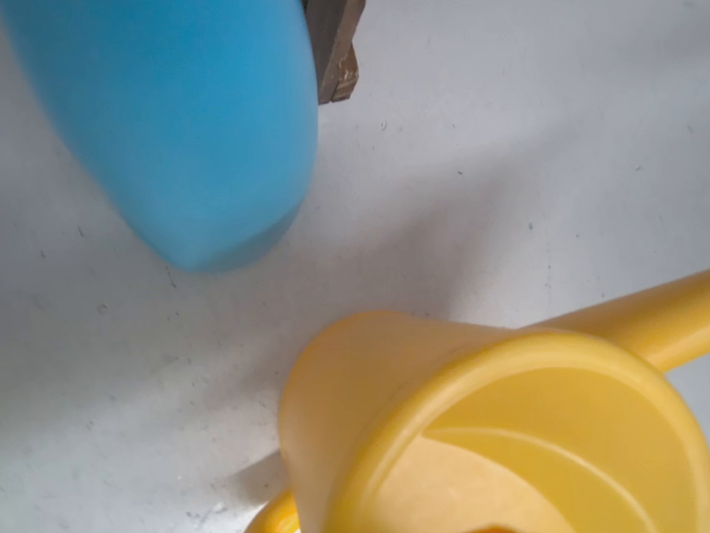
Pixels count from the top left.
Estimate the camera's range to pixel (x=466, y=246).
Approximately 22.5 cm
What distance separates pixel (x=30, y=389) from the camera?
Approximately 15.4 cm
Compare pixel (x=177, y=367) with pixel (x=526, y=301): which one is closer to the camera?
Pixel (x=177, y=367)
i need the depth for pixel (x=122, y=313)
Approximately 16.8 cm
